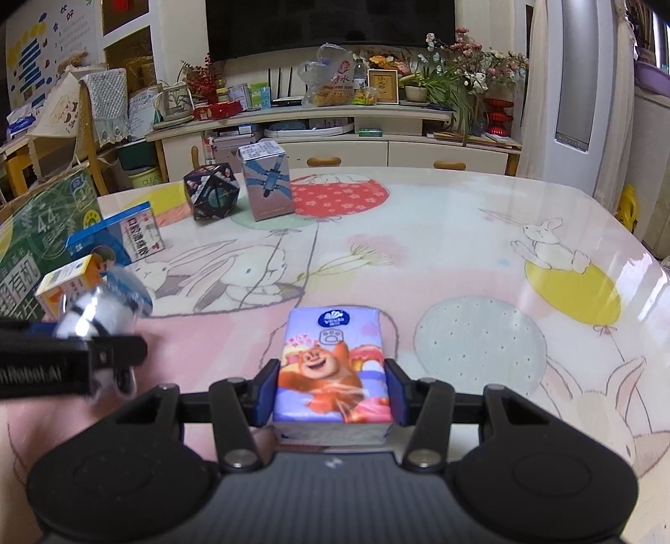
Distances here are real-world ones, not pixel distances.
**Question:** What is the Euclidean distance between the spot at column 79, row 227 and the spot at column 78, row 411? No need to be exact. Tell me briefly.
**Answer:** About 0.23 meters, straight-line.

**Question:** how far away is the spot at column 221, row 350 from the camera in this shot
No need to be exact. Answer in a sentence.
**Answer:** The camera is 0.17 meters from the spot at column 221, row 350.

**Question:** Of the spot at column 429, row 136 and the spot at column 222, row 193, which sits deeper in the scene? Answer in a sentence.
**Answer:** I think the spot at column 429, row 136.

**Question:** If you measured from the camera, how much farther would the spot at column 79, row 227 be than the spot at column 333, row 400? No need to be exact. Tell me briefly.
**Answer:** Around 0.15 meters deeper.

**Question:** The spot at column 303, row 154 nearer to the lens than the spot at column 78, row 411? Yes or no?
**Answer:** no

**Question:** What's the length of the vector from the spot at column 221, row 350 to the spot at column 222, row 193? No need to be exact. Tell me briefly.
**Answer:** Straight line: 0.19 meters.

